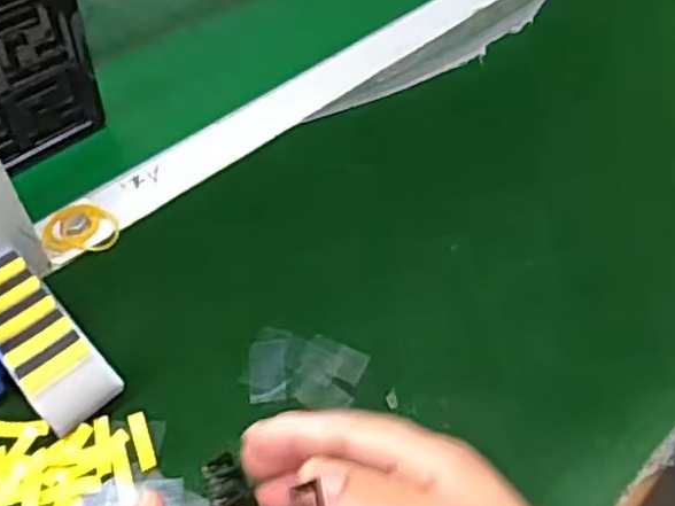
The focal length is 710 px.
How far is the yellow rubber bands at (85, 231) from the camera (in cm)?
42.2
